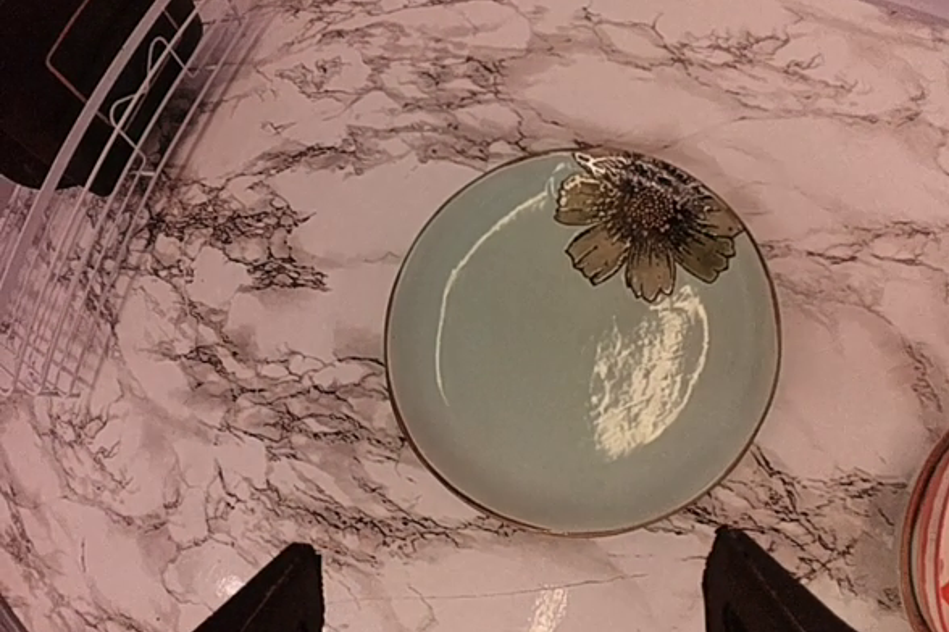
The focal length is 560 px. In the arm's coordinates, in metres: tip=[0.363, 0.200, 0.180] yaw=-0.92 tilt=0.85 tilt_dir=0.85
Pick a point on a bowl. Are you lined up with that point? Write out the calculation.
Bowl: pixel (944, 531)
Where the gripper would land, going straight down: (580, 531)
Gap right in the picture ~ 0.138 m
Gap up in the picture ~ -0.015 m
Picture right, in the arm's axes = (cos(yaw), sin(yaw)) = (cos(-0.92), sin(-0.92)) = (0.606, -0.796)
Picture up, in the arm's axes = (-sin(yaw), cos(yaw)) = (0.796, 0.606)
Move = gap right * picture right + gap up * picture up = 0.138 * (0.606, -0.796) + (-0.015) * (0.796, 0.606) = (0.072, -0.119) m
New position = tip + move = (0.363, 0.200) + (0.072, -0.119) = (0.435, 0.081) m
Length of the move = sqrt(0.072**2 + (-0.119)**2) = 0.139 m
Lined up (within 0.02 m)? 0.139 >= 0.02, so no
